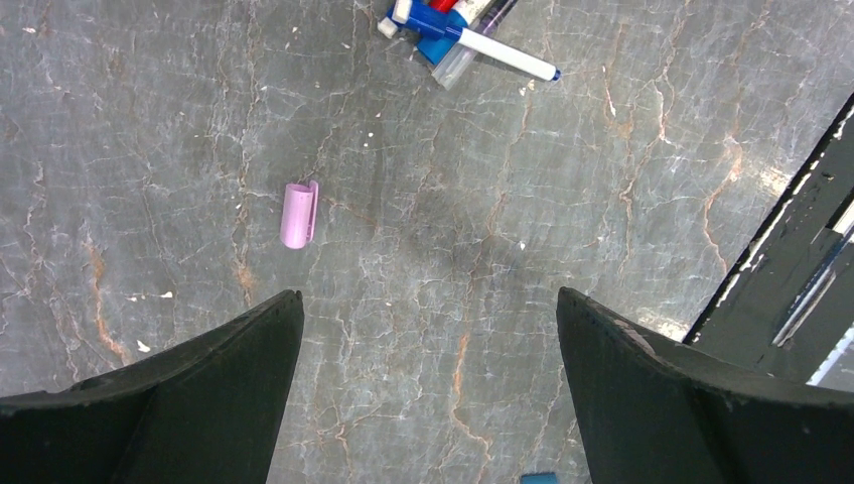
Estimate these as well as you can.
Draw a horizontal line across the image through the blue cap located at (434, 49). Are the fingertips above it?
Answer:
no
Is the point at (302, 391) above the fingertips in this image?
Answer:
no
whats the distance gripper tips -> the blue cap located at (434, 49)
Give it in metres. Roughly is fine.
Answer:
0.18 m
